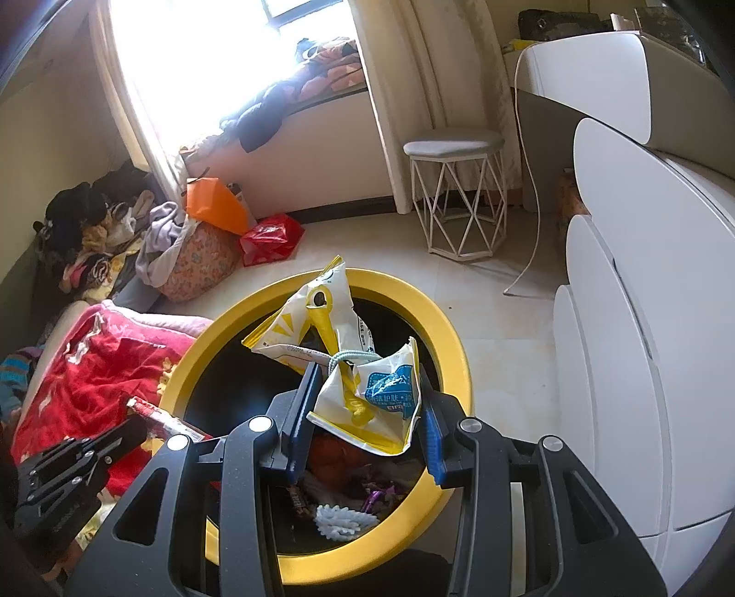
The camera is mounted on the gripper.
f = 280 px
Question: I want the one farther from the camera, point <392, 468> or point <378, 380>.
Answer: point <392, 468>

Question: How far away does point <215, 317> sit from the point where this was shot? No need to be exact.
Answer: approximately 1209 mm

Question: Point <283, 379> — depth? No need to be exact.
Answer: approximately 295 mm

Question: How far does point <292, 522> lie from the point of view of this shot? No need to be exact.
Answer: approximately 242 mm

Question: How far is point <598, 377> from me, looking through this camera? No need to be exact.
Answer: approximately 324 mm

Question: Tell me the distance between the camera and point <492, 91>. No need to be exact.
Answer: approximately 754 mm

